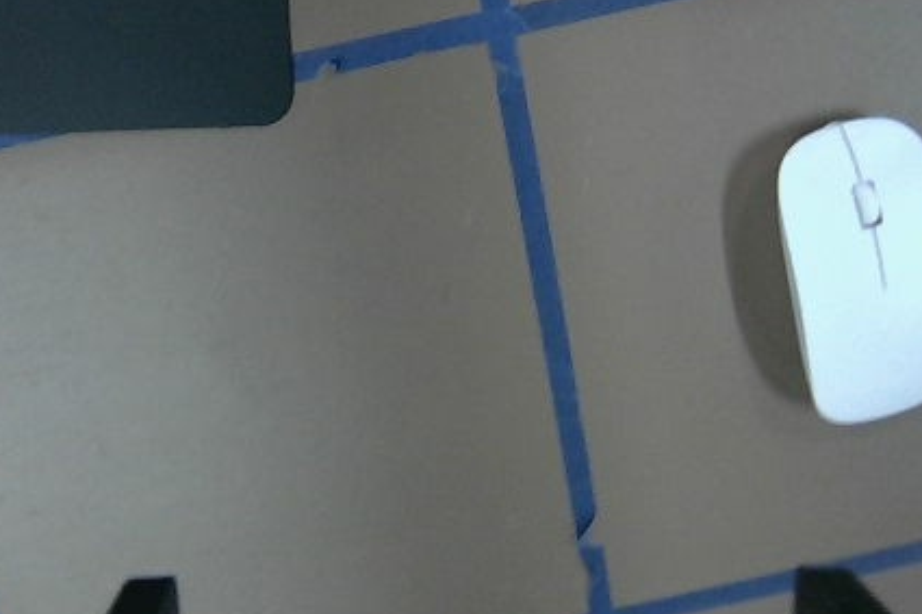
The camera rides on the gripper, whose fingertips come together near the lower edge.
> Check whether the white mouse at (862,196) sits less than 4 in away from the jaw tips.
no
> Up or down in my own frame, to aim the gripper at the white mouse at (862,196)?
up
